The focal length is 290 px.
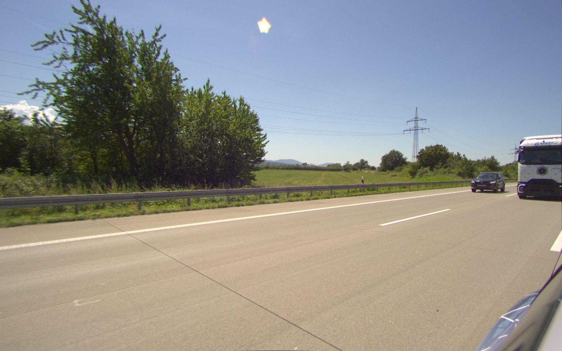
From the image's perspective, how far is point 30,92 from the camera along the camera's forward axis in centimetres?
1818

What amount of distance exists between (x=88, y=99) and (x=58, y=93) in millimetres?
3212

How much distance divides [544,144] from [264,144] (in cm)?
1862

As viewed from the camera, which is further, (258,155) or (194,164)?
(258,155)

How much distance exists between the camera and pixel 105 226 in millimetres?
8046

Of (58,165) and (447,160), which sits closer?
(58,165)

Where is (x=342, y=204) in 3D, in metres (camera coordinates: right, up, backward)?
(3.05, -1.46, -13.48)

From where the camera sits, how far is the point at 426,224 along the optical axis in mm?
8319

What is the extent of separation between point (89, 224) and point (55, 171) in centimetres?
1414

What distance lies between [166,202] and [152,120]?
713 cm

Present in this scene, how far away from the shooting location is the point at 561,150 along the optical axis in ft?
58.6

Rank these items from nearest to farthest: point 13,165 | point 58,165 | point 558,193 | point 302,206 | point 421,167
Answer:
point 302,206, point 558,193, point 13,165, point 58,165, point 421,167

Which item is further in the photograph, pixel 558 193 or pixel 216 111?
pixel 216 111

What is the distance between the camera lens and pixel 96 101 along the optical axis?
60.5ft

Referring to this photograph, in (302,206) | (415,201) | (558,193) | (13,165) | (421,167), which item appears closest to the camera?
(302,206)

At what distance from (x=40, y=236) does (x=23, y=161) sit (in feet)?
50.1

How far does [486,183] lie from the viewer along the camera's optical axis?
2425cm

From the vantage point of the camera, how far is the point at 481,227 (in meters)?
7.89

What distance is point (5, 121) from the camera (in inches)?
675

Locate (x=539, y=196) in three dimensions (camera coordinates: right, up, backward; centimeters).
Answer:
(1695, -148, -1875)

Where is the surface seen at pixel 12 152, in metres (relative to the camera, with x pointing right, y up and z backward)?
(-16.75, 1.20, -18.40)

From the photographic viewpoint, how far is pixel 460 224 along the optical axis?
8421mm

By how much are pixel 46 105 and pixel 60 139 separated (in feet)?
9.60
